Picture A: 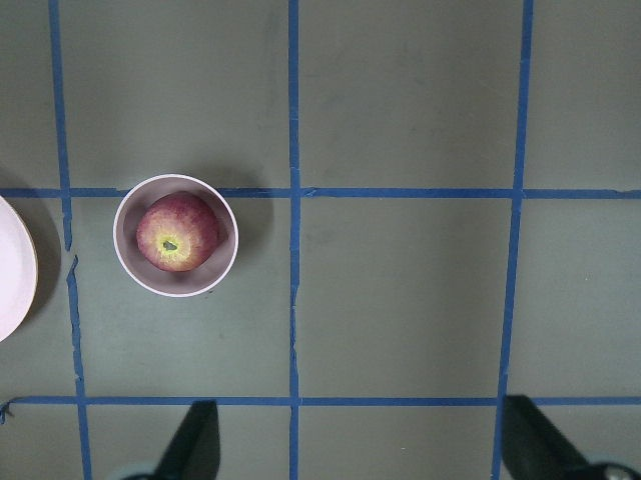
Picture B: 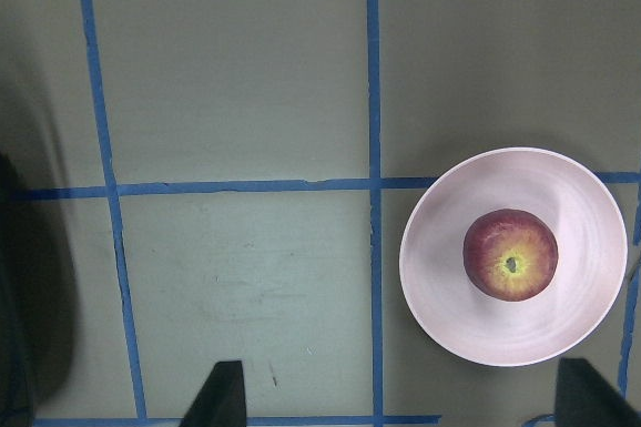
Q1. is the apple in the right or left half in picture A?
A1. Left.

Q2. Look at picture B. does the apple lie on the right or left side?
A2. Right.

